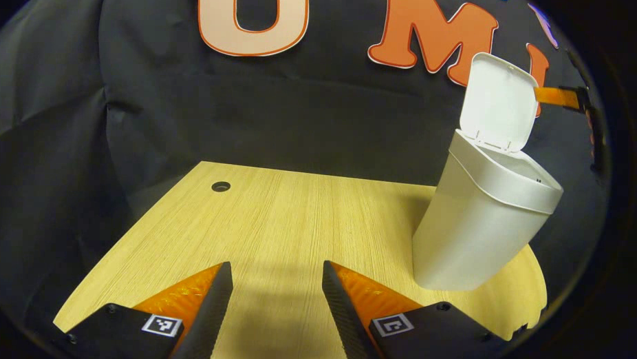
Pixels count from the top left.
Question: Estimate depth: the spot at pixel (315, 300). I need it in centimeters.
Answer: 33.8

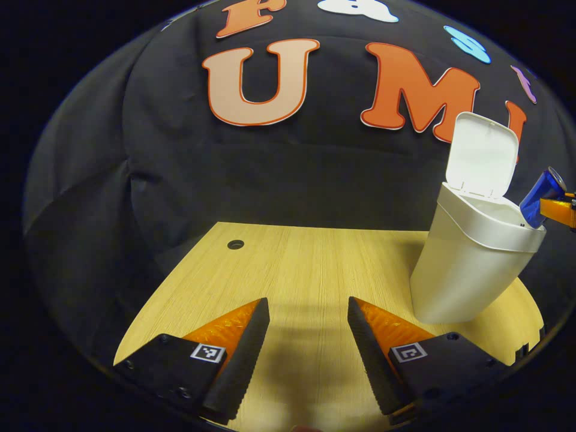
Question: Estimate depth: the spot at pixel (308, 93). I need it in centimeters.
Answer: 37.2

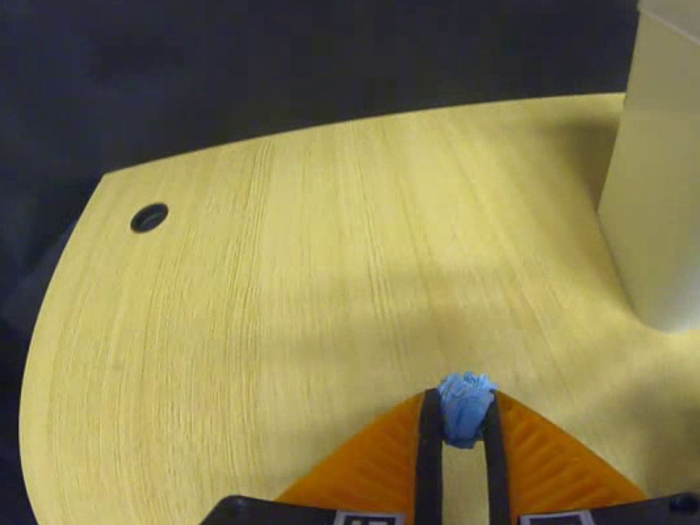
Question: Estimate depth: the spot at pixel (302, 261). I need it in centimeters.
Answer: 30.9

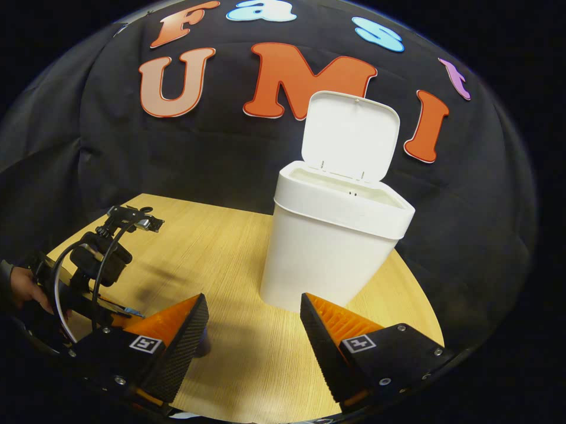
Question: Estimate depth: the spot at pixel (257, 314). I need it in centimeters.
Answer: 31.6

